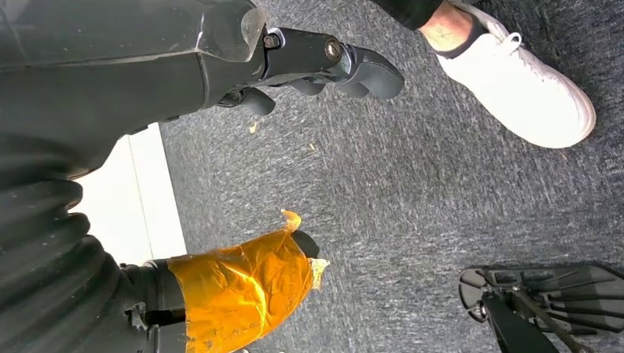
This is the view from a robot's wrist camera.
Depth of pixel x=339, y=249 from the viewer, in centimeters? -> 74.8
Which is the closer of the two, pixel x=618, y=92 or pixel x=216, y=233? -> pixel x=618, y=92
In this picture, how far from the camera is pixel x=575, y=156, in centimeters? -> 44.4
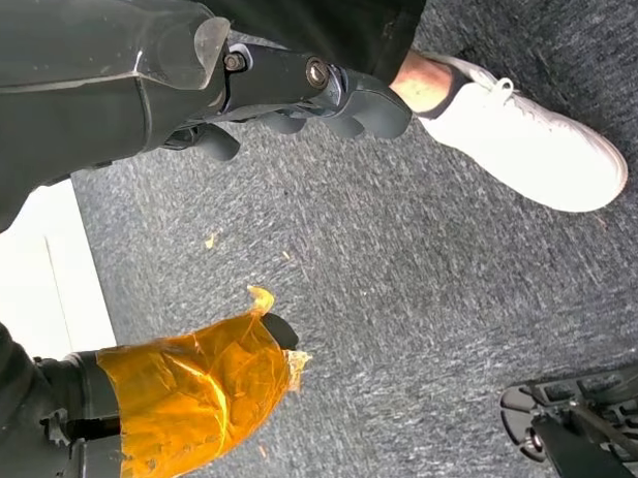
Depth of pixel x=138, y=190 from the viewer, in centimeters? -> 109.0
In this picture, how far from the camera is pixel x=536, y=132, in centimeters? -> 45.4
